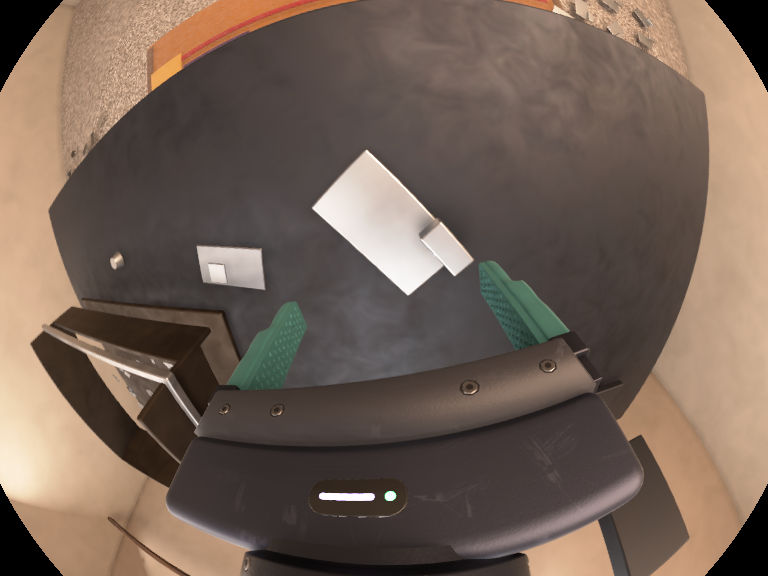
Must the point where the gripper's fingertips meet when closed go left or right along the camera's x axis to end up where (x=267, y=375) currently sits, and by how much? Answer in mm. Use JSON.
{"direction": "left", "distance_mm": 56}

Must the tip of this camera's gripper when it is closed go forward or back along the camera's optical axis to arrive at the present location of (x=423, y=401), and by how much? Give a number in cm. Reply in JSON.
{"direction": "back", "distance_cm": 9.7}

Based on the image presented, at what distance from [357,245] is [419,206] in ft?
0.271

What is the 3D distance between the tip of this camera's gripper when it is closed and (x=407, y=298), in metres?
0.182

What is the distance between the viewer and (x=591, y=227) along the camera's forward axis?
0.910 ft

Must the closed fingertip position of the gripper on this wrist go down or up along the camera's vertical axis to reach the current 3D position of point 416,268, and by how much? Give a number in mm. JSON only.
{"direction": "up", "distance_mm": 28}

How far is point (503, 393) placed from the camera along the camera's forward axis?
0.167 feet

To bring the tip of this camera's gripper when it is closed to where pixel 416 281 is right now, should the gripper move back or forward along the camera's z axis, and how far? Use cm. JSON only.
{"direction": "forward", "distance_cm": 16.1}

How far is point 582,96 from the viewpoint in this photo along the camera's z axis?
19.5cm

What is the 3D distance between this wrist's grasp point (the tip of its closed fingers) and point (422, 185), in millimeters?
168

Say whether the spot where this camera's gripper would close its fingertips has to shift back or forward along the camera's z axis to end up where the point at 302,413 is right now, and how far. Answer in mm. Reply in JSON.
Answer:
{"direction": "back", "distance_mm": 93}

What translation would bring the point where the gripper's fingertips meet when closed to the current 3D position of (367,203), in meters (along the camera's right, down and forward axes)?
(-0.020, -0.097, 0.118)

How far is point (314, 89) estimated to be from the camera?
8.45 inches

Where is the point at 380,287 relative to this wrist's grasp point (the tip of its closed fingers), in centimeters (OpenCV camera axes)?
(-0.6, -0.6, 17.2)

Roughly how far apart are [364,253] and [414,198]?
0.085 meters

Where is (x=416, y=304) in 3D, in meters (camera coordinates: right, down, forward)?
(0.042, 0.021, 0.336)

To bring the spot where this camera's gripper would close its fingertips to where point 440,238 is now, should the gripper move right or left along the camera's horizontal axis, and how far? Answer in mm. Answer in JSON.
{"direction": "right", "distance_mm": 56}

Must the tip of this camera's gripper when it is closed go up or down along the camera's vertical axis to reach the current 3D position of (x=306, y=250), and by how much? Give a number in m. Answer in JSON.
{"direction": "up", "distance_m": 0.051}

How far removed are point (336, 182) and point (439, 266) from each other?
0.153 metres

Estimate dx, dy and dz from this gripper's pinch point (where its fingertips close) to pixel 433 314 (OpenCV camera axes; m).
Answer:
(0.064, 0.030, 0.191)
